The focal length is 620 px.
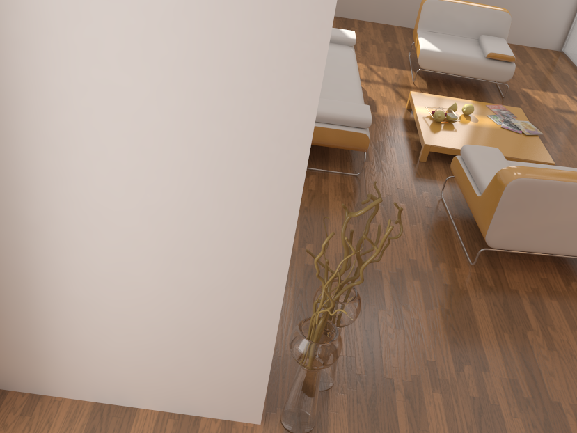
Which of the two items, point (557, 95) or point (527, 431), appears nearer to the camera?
point (527, 431)

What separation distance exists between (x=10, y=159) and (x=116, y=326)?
74 centimetres

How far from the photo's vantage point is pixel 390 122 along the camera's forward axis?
5.21m

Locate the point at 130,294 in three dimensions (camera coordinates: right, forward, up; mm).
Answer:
(-565, 2203, -277)

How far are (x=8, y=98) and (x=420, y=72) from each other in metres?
5.11

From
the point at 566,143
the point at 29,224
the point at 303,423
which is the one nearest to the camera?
the point at 29,224

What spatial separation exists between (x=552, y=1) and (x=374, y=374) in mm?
6082

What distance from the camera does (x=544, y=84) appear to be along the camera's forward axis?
6523 millimetres

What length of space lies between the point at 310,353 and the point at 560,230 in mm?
1977

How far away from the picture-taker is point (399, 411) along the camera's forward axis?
2.74m

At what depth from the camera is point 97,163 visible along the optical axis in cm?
190

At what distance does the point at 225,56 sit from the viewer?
1.69m

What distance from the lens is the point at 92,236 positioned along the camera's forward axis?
6.78 ft

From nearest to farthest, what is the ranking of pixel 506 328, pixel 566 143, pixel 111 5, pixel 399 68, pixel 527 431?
pixel 111 5
pixel 527 431
pixel 506 328
pixel 566 143
pixel 399 68

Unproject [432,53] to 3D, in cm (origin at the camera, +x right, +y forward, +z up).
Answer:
(136, 583, 154)

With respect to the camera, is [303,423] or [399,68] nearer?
[303,423]

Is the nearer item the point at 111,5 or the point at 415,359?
the point at 111,5

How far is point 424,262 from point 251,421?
157 centimetres

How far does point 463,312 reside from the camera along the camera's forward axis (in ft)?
11.0

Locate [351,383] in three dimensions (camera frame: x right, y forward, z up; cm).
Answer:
(29, 283, -76)

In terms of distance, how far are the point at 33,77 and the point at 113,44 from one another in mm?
266

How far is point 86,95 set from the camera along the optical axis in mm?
1776

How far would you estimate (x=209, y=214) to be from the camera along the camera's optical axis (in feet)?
6.53
